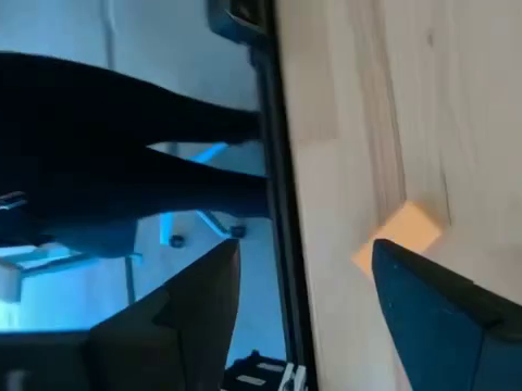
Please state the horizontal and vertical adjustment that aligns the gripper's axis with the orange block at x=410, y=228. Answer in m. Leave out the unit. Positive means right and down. [+0.078, +0.052]
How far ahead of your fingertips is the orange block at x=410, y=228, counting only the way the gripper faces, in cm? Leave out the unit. 12.3
